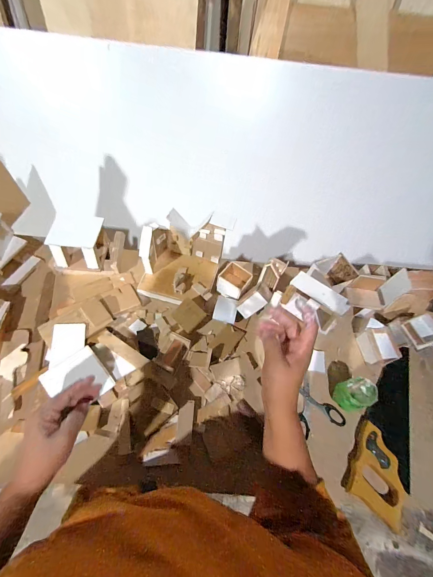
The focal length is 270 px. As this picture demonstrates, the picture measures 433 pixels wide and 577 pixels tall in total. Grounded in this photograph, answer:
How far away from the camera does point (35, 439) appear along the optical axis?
0.317 m

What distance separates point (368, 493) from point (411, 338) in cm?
32.0

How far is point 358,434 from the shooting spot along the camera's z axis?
521mm

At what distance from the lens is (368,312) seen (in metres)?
0.682

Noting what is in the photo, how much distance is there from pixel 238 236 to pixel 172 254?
44.6 centimetres

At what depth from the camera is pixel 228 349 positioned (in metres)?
0.583

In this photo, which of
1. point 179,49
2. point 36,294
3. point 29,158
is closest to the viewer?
point 36,294

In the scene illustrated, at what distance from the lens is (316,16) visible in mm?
869

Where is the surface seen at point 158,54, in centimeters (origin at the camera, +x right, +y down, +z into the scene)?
(-17.2, -68.3, 81.4)

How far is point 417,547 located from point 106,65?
81.31 inches

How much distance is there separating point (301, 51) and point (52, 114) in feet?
2.716

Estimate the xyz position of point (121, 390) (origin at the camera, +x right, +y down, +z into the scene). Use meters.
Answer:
(-0.192, 0.208, 0.521)

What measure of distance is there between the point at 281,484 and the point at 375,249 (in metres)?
1.034

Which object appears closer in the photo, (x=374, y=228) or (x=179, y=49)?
(x=179, y=49)

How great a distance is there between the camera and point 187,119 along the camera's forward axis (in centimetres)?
92.4

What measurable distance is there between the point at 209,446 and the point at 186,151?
3.046 ft

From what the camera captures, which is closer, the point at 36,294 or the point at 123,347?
the point at 123,347

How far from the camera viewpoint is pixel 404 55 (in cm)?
98.7

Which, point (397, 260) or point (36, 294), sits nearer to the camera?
point (36, 294)

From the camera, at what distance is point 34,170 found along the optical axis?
36.58 inches

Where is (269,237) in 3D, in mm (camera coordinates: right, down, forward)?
(211, -202, 1088)

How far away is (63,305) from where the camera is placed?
591 millimetres

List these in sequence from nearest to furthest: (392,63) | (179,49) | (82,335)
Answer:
(82,335) → (179,49) → (392,63)
